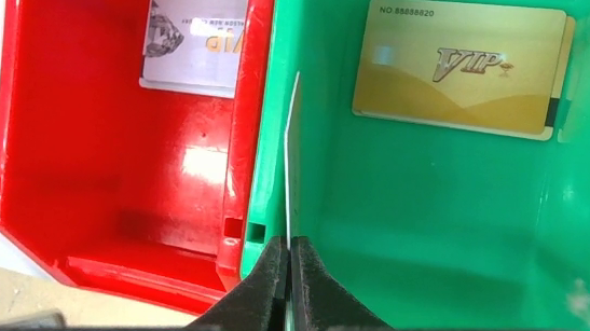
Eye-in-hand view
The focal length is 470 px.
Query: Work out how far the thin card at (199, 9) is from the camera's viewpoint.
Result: 244mm
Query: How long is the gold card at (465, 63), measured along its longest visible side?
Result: 87mm
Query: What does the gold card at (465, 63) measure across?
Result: 54mm
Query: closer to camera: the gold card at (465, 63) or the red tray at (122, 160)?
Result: the gold card
